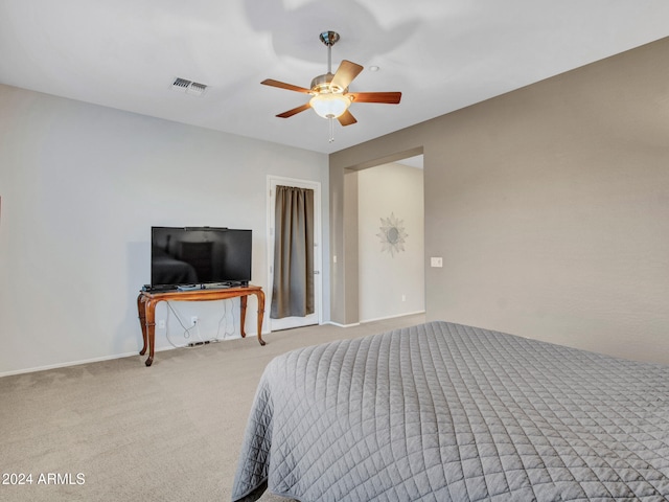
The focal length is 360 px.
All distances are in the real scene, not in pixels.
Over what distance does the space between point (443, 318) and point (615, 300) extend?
5.32 ft

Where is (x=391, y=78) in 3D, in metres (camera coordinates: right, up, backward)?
(0.52, 1.56, -3.22)

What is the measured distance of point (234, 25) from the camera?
2461mm

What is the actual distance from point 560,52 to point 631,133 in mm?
838

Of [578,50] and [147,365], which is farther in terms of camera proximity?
[147,365]

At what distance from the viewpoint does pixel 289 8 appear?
7.51ft

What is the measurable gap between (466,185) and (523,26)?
164cm

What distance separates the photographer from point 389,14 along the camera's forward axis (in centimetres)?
236

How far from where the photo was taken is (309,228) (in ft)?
17.8

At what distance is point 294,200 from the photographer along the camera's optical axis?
528 centimetres

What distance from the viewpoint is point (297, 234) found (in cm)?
527

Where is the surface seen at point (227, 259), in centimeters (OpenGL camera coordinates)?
(-132, -11, -437)

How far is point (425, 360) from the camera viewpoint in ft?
5.52

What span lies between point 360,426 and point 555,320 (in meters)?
2.77

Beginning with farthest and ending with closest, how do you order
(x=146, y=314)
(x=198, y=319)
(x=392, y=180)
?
1. (x=392, y=180)
2. (x=198, y=319)
3. (x=146, y=314)

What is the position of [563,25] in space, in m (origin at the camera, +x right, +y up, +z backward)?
(1.60, 1.57, -2.47)

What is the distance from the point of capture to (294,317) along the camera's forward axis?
539 cm

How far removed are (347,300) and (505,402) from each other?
4.32m

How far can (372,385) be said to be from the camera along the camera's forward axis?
1.35 m

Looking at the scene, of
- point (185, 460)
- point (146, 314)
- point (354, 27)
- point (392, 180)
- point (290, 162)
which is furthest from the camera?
point (392, 180)

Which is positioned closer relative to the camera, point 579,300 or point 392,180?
point 579,300

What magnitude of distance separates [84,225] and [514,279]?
4438mm

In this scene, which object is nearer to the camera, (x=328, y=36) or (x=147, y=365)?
(x=328, y=36)
